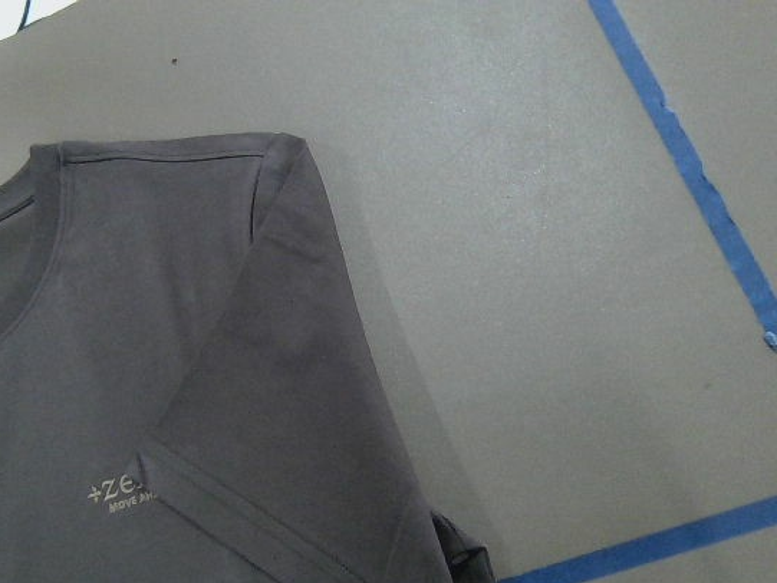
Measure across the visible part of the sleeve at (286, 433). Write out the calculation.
Actual size: about 12.8 cm
Edge pixels: (139, 482), (385, 401)
Size in the image = sqrt((385 - 139)^2 + (482 - 401)^2) = 259 px
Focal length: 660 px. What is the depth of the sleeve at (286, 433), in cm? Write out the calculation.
Distance from the camera = focal length * actual size / size in the image = 660 * 12.8 / 259 = 32.6 cm
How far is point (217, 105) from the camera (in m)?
0.373
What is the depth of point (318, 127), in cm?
35.2
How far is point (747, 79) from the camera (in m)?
0.296
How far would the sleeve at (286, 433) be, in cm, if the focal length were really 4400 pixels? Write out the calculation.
Distance from the camera = focal length * actual size / size in the image = 4400 * 12.8 / 259 = 217.5 cm
